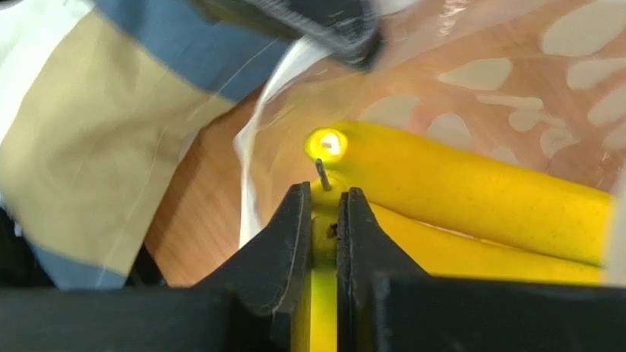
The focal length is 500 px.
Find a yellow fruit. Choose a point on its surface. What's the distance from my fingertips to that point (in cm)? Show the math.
Where the fingertips would meet: pixel (320, 199), depth ≈ 14.9 cm
Yellow fruit: pixel (462, 192), depth ≈ 16.5 cm
Ahead = object depth − fingertip depth = 16.5 − 14.9 = 1.6 cm
Right of the fingertips ≈ 4.8 cm
Down from the fingertips ≈ 0.0 cm
Distance = √(ahead² + right² + down²) = √(1.6² + 4.8² + 0.0²) = 5.1 cm
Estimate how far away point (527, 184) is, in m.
0.171
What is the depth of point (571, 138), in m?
0.333
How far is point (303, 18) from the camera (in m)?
0.135
